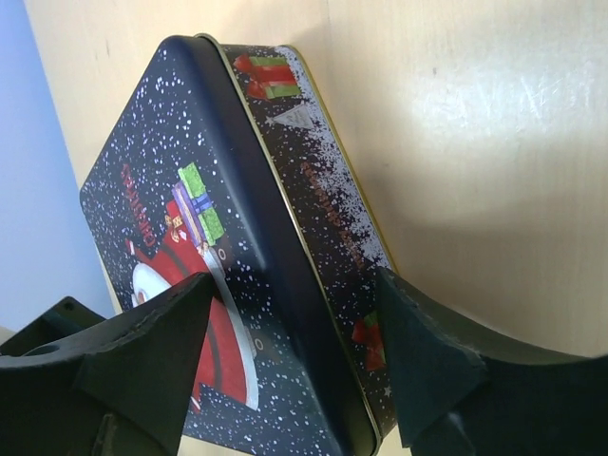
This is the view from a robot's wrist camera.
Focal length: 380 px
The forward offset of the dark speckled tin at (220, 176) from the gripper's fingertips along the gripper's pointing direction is 1.4 cm.
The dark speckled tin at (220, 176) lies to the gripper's left.
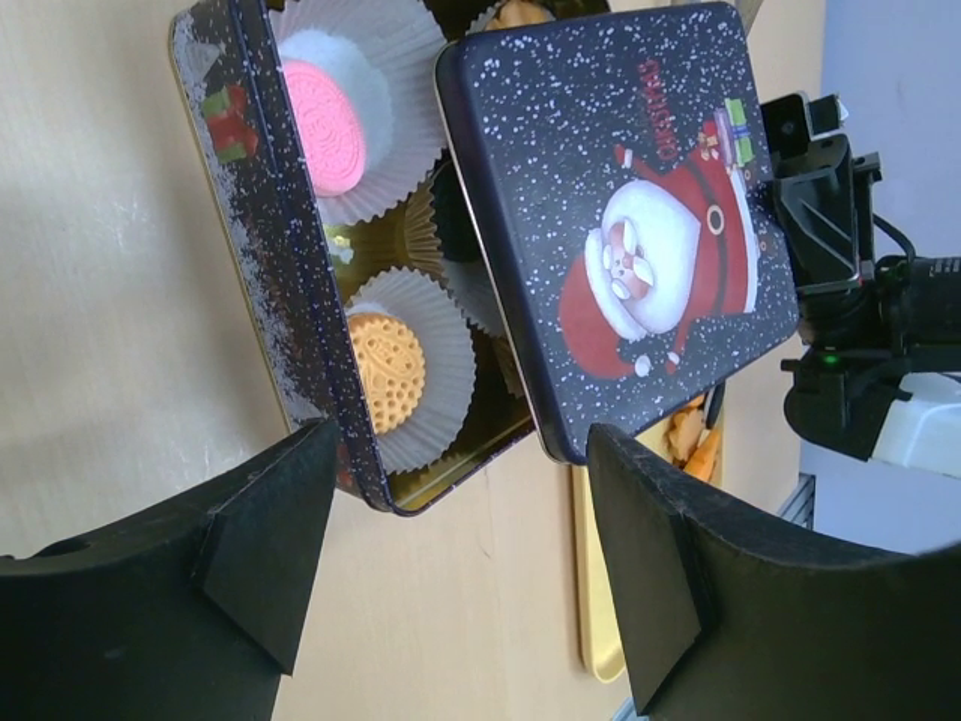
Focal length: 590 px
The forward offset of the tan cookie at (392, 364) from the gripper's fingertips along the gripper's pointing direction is 6.4 cm.
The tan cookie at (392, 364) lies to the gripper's left.
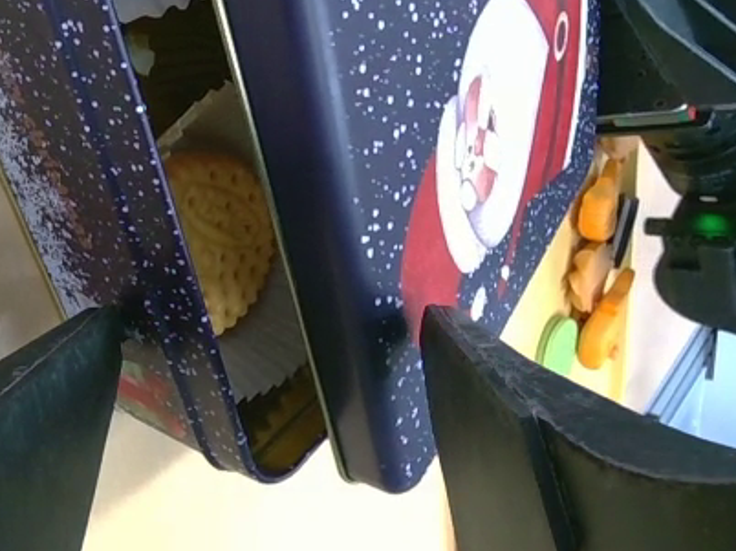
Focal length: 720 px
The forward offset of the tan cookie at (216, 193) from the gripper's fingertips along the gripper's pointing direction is 3.8 cm.
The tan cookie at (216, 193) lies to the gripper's left.
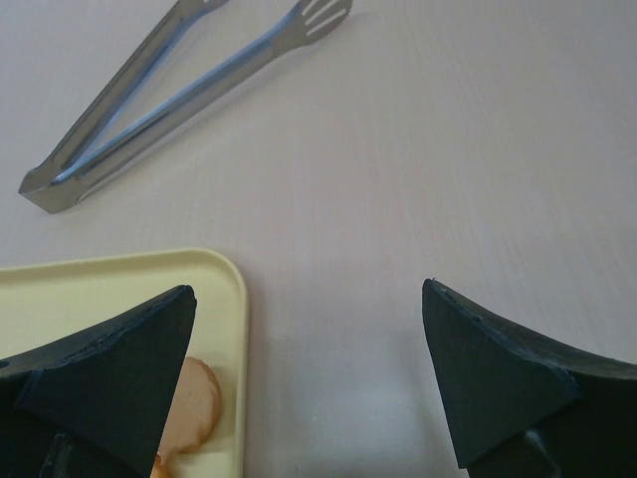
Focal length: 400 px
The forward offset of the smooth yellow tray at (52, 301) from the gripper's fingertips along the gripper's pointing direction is 3.6 cm.
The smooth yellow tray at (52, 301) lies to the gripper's left.
